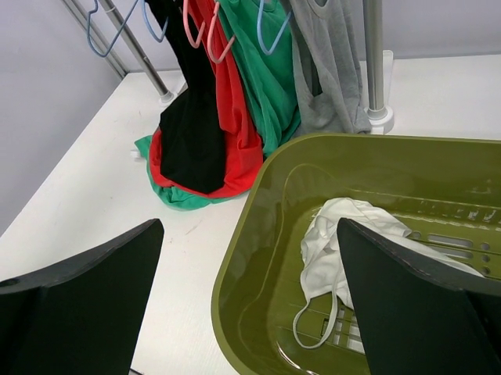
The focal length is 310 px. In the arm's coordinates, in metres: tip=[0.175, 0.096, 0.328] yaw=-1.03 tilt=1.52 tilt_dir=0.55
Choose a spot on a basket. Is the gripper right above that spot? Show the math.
Basket: at (227, 266)
Going straight down, the gripper lands at: (321, 340)
Gap right in the image: about -0.071 m
Gap up in the image: about 0.049 m
Image right, in the arm's axes = (cos(yaw), sin(yaw)) = (cos(-1.03), sin(-1.03)) = (0.515, -0.857)
Image up, in the arm's axes = (-sin(yaw), cos(yaw)) = (0.857, 0.515)
Move = gap right * image right + gap up * image up = -0.071 * (0.515, -0.857) + 0.049 * (0.857, 0.515) = (0.005, 0.086) m
Target = tip + move = (0.175, 0.096) + (0.005, 0.086) = (0.180, 0.182) m
Length of the move = sqrt(0.005^2 + 0.086^2) = 0.086 m
Lined up (within 0.02 m)? 0.086 >= 0.02, so no
